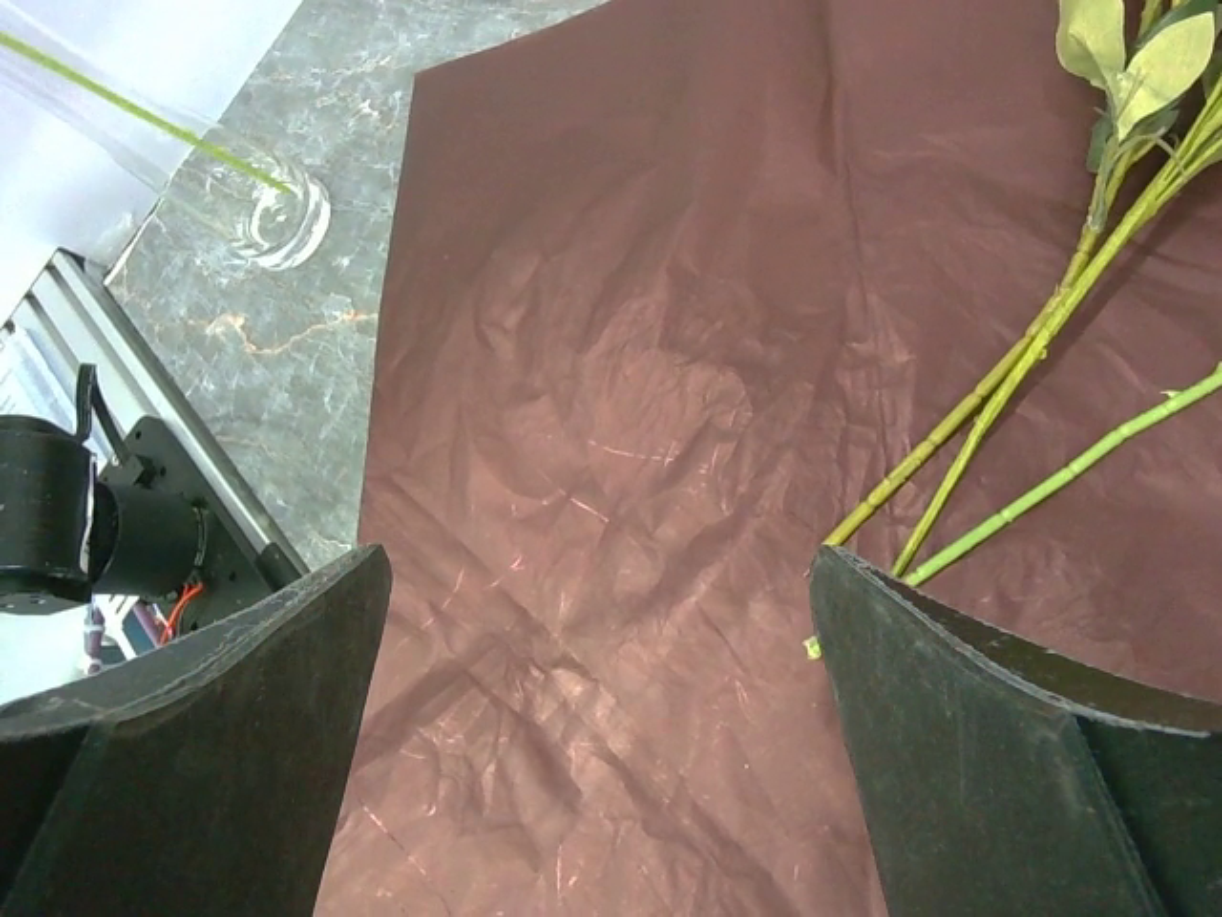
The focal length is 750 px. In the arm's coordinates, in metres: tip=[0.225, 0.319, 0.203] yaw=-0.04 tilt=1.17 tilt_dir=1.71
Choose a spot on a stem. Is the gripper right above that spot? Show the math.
Stem: at (1211, 383)
Where the gripper would land: (779, 615)
Error right in the image ~ 0.164 m
Error up in the image ~ 0.077 m
Image right, in the arm's axes = (cos(yaw), sin(yaw)) = (cos(-0.04), sin(-0.04)) = (0.999, -0.040)
Image up, in the arm's axes = (-sin(yaw), cos(yaw)) = (0.040, 0.999)
Move = error right * image right + error up * image up = 0.164 * (0.999, -0.040) + 0.077 * (0.040, 0.999) = (0.167, 0.070) m
Goal = tip + move = (0.225, 0.319) + (0.167, 0.070) = (0.392, 0.389) m
Distance to move = sqrt(0.167**2 + 0.070**2) = 0.181 m
Lined up (within 0.02 m)? 0.181 >= 0.02, so no
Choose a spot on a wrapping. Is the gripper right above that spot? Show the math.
Wrapping: at (718, 243)
Where the gripper would land: (779, 615)
Error right in the image ~ -0.015 m
Error up in the image ~ 0.178 m
Image right, in the arm's axes = (cos(yaw), sin(yaw)) = (cos(-0.04), sin(-0.04)) = (0.999, -0.040)
Image up, in the arm's axes = (-sin(yaw), cos(yaw)) = (0.040, 0.999)
Move = error right * image right + error up * image up = -0.015 * (0.999, -0.040) + 0.178 * (0.040, 0.999) = (-0.008, 0.178) m
Goal = tip + move = (0.225, 0.319) + (-0.008, 0.178) = (0.217, 0.497) m
Distance to move = sqrt((-0.008)**2 + 0.178**2) = 0.178 m
Lined up (within 0.02 m)? 0.178 >= 0.02, so no
